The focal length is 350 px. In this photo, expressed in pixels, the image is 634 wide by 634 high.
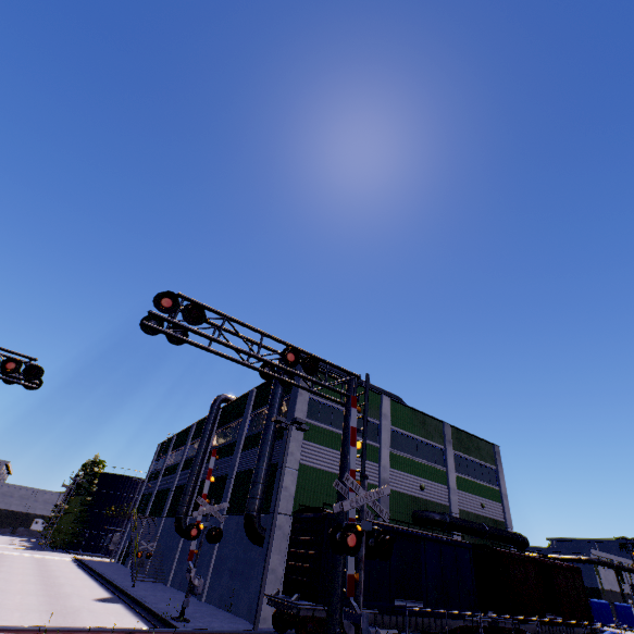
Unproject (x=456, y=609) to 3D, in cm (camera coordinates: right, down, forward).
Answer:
(749, 1604, 1824)

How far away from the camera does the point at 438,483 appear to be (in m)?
28.7

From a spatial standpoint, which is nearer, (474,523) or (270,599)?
(270,599)

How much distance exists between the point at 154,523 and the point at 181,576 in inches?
521

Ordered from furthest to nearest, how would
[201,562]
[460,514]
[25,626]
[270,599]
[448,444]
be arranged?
[448,444]
[460,514]
[201,562]
[270,599]
[25,626]

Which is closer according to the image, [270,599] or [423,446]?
[270,599]

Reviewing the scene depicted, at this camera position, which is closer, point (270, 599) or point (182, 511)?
point (270, 599)

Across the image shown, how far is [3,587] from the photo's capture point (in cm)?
2012

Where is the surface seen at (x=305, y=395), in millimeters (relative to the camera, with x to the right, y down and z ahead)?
(-795, 6006, 24477)

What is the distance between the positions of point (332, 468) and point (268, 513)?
16.5 ft

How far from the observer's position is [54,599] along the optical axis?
18.7m

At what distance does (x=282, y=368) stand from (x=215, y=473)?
2400 cm

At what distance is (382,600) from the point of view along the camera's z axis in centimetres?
1608

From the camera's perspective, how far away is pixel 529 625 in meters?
21.0

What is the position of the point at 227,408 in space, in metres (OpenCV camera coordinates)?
(-9.01, 10.01, 35.59)

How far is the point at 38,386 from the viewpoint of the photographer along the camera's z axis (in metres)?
16.2

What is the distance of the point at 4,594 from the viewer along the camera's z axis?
18.4 m

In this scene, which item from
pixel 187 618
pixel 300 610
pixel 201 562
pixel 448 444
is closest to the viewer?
pixel 300 610

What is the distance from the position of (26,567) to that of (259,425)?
81.0ft

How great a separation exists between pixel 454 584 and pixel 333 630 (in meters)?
13.6

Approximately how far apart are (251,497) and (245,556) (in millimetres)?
3938

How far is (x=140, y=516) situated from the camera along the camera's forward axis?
39.0 meters

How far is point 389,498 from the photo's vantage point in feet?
82.6
